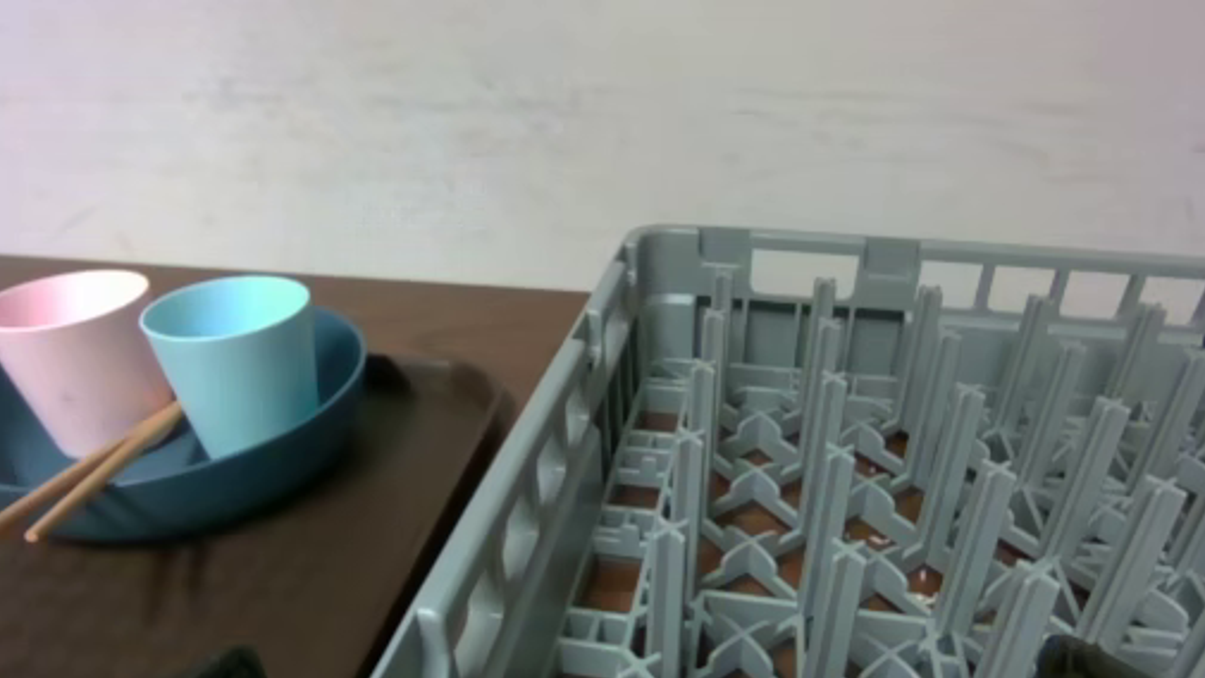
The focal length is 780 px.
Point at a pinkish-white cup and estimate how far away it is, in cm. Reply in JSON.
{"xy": [58, 325], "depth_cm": 35.6}
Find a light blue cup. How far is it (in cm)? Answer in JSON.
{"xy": [213, 349], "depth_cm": 35.0}
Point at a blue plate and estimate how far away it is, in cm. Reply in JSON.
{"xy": [180, 492], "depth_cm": 33.4}
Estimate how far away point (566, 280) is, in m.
0.62
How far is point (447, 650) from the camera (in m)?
0.20
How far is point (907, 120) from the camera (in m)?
0.53
